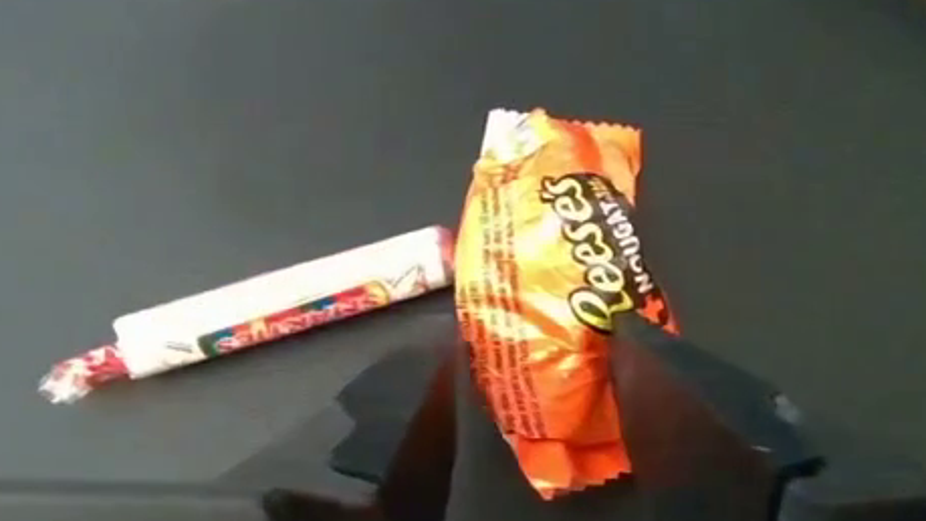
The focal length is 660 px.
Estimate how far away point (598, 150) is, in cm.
12.7
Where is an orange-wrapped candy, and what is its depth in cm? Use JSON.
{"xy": [549, 285], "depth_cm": 10.9}
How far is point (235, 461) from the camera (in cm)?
12.0
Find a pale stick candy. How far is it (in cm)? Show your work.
Pixel: (279, 316)
Opposite edges: (238, 283), (256, 345)
Size in pixels = √((256 − 238)² + (345 − 283)²) = 65 px
Physical size ≈ 1.3 cm
Depth = focal length × physical size / size in pixels = 660 × 1.3 / 65 = 13.2 cm
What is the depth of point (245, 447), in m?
0.121
